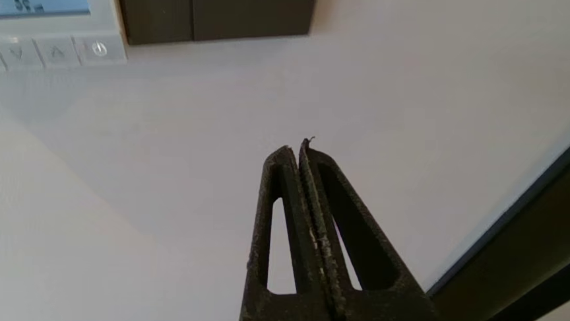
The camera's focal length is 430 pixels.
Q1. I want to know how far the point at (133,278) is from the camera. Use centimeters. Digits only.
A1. 34.2

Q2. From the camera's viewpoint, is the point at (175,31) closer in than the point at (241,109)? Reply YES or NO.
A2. YES

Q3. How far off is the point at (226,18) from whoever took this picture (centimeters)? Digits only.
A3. 19.0

